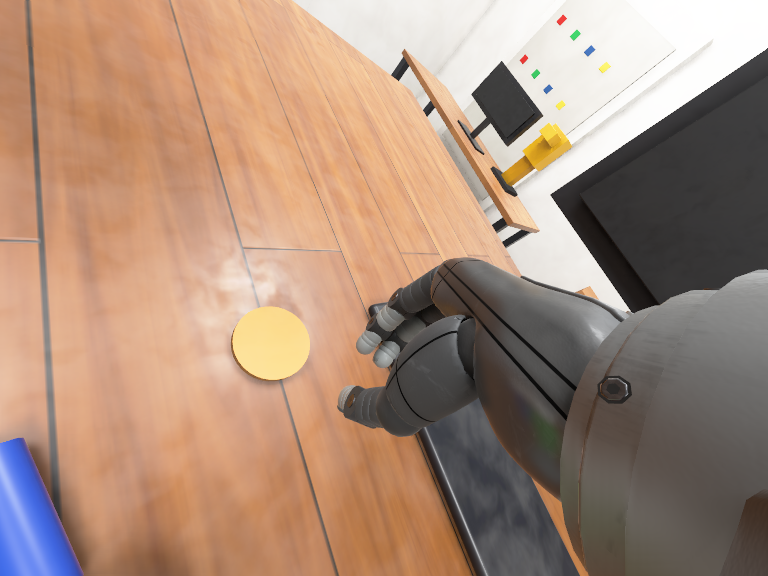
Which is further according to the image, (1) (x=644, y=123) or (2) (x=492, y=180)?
(1) (x=644, y=123)

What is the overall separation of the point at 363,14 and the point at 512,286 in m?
3.528

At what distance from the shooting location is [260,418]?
23.7 cm

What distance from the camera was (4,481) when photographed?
0.440ft

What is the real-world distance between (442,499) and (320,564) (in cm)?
15.7

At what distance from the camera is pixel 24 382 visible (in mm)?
166

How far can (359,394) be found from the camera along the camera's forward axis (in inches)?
4.57

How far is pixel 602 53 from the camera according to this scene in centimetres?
223.4

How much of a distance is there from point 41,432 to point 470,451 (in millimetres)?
394

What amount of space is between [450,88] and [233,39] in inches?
139.45

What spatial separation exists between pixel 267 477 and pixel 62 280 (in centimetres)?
21.4

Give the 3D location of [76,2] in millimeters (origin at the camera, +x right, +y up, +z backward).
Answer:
(-359, 334, -317)

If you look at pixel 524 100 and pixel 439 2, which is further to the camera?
pixel 439 2

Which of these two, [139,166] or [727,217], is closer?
[139,166]

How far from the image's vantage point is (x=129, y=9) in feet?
1.195

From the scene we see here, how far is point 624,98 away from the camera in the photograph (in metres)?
2.180

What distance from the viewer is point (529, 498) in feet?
1.268

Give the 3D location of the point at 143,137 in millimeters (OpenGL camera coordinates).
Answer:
(-258, 161, -291)

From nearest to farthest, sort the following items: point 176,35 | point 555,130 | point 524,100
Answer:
1. point 176,35
2. point 555,130
3. point 524,100

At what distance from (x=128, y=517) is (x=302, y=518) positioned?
0.116 m

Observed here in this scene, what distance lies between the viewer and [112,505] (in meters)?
0.166

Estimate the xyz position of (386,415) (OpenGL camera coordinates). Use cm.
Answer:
(0.1, -4.3, -9.1)

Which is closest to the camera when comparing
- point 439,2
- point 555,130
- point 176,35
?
point 176,35
